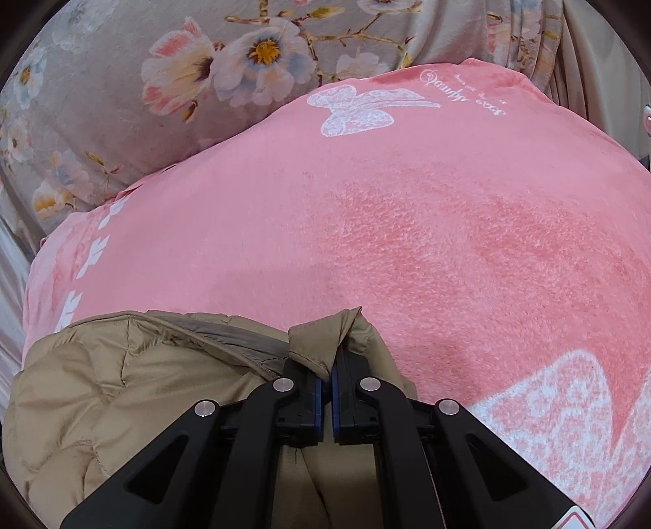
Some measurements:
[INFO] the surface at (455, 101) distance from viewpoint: 0.334m
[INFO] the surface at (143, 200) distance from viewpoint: 0.409m
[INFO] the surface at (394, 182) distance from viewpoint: 0.207m
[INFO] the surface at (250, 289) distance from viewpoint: 0.174m
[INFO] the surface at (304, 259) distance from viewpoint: 0.177m
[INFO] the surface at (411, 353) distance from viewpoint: 0.115m
